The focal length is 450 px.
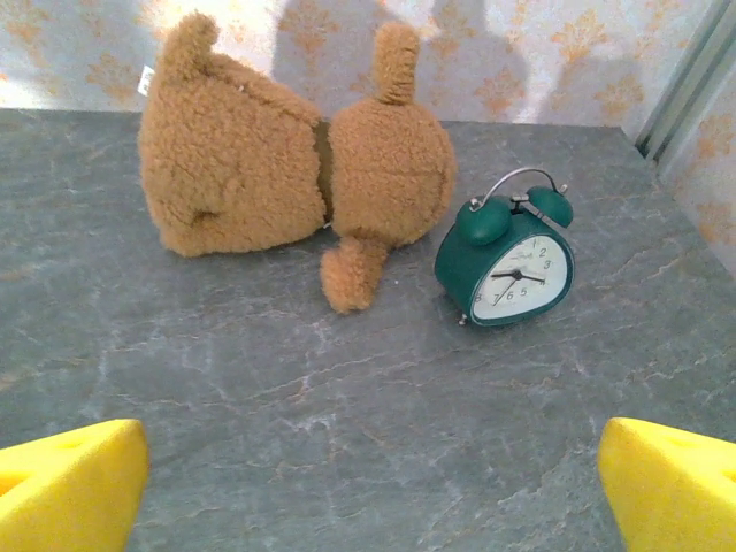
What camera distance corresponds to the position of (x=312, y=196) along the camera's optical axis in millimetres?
333

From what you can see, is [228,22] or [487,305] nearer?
[487,305]

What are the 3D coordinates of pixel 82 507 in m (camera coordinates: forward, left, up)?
(0.074, 0.048, -0.039)

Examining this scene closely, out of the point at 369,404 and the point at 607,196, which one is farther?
the point at 607,196

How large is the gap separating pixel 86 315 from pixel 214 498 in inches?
6.72

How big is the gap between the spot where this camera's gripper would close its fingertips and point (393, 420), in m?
0.202

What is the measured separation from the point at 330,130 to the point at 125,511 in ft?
0.970

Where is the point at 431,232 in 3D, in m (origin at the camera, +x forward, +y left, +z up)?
(0.402, -0.053, 0.035)

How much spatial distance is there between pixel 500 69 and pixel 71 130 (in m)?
0.473

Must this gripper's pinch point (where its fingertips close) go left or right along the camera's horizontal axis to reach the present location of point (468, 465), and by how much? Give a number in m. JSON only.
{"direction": "right", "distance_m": 0.058}

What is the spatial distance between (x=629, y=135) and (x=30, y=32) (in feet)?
2.233

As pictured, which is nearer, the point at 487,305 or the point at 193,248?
the point at 487,305

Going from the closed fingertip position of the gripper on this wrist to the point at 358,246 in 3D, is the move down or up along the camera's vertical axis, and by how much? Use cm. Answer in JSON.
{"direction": "up", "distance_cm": 5.5}

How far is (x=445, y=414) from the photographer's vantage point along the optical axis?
0.290 meters

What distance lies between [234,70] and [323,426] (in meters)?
0.244

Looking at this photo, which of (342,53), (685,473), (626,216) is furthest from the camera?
(342,53)

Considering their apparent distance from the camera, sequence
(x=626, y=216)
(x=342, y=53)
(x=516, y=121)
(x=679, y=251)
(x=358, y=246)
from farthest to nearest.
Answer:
(x=516, y=121)
(x=342, y=53)
(x=626, y=216)
(x=679, y=251)
(x=358, y=246)

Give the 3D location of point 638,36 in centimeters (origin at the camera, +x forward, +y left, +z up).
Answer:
(47.5, -28.4, 25.2)

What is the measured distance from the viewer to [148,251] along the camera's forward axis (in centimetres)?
37.0

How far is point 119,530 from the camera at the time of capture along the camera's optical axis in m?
0.085

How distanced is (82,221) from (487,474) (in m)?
0.382

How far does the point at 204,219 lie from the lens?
0.334 metres

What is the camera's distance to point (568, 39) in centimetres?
47.5

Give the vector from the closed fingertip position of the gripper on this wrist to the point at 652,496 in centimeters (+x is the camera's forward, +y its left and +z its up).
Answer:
(-1.5, -4.9, -0.4)

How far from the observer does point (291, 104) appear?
32.2 centimetres

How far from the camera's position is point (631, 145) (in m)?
0.525

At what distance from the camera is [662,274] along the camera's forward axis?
0.385m
